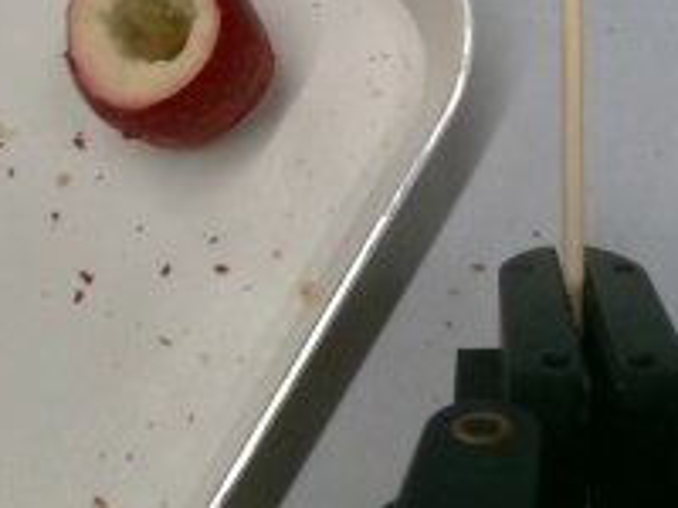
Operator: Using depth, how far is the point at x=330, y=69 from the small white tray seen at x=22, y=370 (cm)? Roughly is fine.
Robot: Around 7 cm.
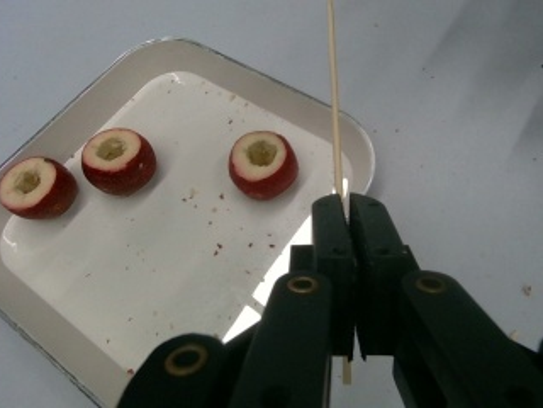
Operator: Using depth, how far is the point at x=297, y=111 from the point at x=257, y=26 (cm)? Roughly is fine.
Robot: Around 8 cm.
